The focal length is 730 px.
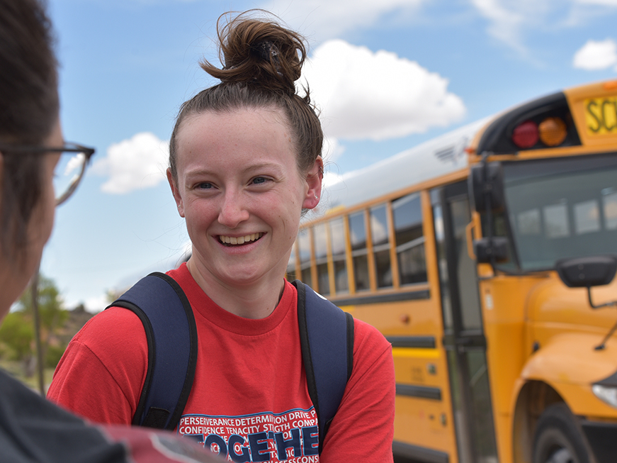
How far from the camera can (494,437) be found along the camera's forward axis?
468 cm

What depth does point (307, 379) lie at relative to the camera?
1552 millimetres

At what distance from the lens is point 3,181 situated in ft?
2.34

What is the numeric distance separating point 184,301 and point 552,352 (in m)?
3.11

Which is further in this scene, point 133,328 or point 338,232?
point 338,232

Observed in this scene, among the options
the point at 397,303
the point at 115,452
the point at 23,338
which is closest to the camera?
the point at 115,452

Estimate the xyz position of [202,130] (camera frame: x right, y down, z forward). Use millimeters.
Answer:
(-236, -225, 1628)

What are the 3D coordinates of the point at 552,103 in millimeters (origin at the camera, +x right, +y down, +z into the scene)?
(1508, -794, 4563)

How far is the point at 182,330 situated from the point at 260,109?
1.80 ft

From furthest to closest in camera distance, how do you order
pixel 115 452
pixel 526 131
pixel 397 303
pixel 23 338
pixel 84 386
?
pixel 23 338
pixel 397 303
pixel 526 131
pixel 84 386
pixel 115 452

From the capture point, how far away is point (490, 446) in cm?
476

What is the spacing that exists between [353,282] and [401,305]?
787 mm

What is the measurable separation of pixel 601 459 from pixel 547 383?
0.59m

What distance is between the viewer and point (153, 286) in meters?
1.53

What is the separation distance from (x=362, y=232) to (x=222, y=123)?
15.4 ft

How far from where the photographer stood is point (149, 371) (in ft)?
4.55

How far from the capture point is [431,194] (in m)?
5.26

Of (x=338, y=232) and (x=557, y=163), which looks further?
(x=338, y=232)

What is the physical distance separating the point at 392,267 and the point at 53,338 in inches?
912

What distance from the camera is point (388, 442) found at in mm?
1618

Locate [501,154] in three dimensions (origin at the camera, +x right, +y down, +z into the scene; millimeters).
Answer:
(1180, -473, 4509)

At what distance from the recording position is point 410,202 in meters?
5.55

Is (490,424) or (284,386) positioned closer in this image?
(284,386)
